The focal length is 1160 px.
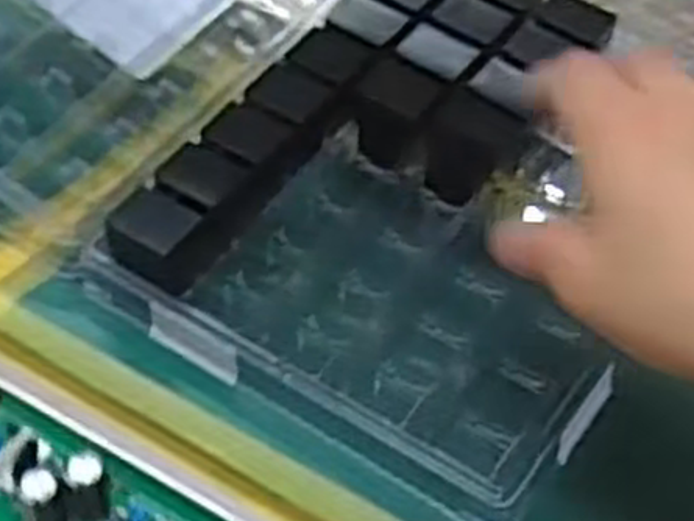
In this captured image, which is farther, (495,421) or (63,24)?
(63,24)

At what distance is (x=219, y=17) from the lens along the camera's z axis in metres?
0.49

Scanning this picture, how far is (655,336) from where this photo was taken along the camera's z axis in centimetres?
28.7

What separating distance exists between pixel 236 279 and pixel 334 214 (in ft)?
0.15

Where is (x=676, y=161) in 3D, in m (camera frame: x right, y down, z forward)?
(0.082, -0.025, 0.290)

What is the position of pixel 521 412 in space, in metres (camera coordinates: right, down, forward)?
(0.056, 0.049, 0.370)

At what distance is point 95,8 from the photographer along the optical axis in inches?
18.50

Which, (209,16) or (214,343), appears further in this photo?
(209,16)

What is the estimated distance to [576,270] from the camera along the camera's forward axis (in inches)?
12.21

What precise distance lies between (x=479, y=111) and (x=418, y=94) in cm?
2.4

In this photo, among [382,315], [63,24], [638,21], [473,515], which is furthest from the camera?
[638,21]

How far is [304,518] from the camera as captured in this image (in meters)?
0.35

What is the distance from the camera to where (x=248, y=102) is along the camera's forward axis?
43.0cm

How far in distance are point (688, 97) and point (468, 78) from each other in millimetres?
122

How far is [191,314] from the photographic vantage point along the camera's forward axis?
0.39 meters

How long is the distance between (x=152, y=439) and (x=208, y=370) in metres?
0.03

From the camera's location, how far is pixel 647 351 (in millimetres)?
291

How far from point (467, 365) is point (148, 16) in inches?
7.72

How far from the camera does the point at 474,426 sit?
1.206ft

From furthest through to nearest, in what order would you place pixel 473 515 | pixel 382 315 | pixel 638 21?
1. pixel 638 21
2. pixel 382 315
3. pixel 473 515

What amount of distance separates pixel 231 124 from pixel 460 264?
3.79 inches

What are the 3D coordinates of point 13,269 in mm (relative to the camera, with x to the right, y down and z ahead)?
(-116, 3, 411)
